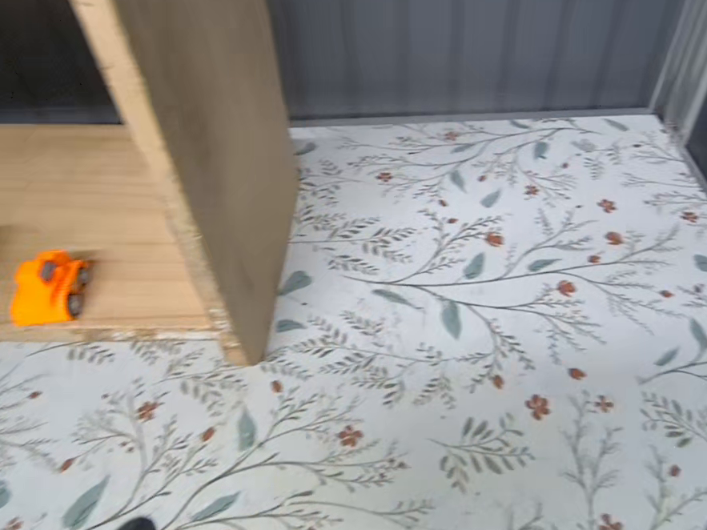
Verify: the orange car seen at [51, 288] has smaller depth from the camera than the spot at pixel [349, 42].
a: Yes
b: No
a
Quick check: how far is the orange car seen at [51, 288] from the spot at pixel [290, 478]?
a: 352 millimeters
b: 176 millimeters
b
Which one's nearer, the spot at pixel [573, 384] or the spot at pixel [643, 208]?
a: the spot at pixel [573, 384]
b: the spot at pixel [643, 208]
a
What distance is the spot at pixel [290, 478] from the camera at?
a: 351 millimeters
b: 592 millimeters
a
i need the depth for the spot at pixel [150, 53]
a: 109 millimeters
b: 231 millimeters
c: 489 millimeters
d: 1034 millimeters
b
